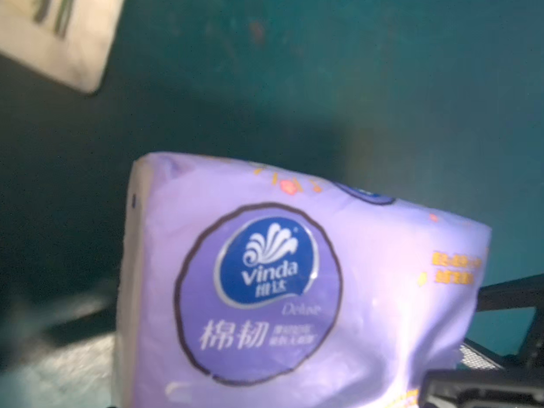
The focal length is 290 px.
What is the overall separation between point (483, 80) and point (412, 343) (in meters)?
0.156

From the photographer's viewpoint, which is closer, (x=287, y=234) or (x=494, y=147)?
(x=287, y=234)

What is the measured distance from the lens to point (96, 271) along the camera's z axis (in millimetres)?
109

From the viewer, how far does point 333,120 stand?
5.53 inches

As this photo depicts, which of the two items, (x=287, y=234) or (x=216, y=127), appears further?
(x=216, y=127)

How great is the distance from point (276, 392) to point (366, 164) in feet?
0.369

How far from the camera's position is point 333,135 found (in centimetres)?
14.2

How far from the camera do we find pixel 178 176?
6.6 cm

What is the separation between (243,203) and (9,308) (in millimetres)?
95

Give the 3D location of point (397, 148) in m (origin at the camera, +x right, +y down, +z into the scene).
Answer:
(0.068, -0.027, 0.161)

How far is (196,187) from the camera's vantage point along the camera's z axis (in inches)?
2.66

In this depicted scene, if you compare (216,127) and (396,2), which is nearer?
(216,127)

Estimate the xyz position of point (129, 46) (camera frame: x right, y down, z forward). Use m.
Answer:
(-0.047, -0.048, 0.101)

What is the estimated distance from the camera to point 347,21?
134mm

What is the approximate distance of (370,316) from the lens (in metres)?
0.093

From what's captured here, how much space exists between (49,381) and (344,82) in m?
0.169

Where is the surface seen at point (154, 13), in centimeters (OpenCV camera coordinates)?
(-3.9, -5.8, 10.3)

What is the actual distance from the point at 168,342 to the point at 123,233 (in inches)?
2.23

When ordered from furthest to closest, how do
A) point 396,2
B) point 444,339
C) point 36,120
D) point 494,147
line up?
point 494,147
point 396,2
point 444,339
point 36,120

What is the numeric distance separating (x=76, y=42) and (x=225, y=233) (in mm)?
71

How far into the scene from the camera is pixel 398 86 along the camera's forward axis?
0.153 metres

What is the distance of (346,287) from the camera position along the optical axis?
87 millimetres

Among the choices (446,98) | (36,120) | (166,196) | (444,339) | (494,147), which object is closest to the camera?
(166,196)
